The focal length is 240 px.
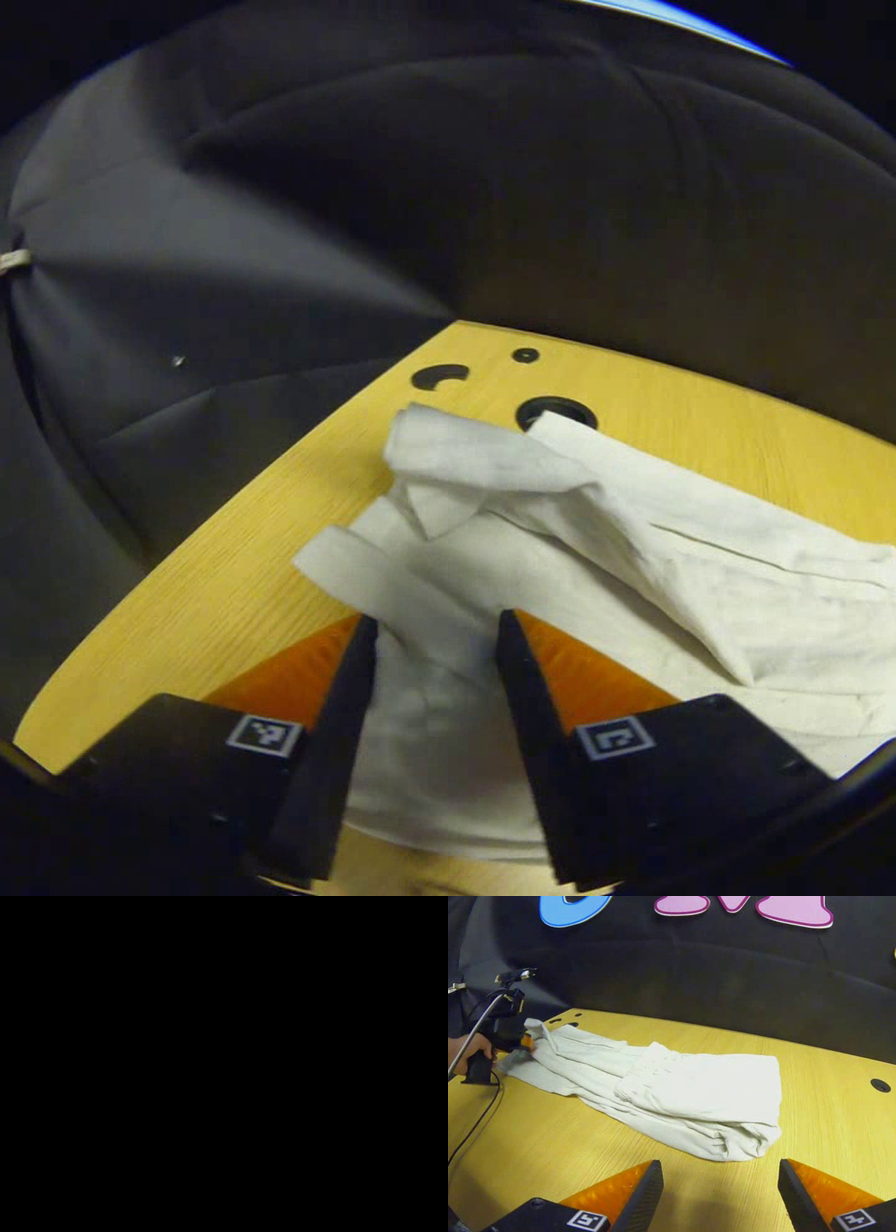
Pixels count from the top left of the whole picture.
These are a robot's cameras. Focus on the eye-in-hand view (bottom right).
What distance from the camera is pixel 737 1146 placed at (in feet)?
0.900

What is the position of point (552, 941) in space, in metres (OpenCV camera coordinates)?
(-0.403, -0.423, 0.566)

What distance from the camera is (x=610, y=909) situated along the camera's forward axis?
0.436 m

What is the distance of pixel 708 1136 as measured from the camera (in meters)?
0.302

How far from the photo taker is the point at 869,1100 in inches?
12.72

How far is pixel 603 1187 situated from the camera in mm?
110

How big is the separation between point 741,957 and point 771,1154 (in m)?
0.425

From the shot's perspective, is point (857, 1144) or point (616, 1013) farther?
point (616, 1013)

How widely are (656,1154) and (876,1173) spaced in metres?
0.318

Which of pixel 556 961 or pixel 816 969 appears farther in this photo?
pixel 556 961

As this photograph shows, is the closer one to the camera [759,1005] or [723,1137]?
[723,1137]

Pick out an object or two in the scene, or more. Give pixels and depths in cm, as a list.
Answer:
- wooden table (835, 1146): 25.6 cm

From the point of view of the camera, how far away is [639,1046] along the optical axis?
51.9 centimetres

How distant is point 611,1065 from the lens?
1.462 feet

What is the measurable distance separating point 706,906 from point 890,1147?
613mm

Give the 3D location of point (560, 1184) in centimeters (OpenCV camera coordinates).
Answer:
(-15.4, 17.0, 23.7)

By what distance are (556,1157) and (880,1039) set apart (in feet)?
2.329

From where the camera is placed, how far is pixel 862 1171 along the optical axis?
0.671ft
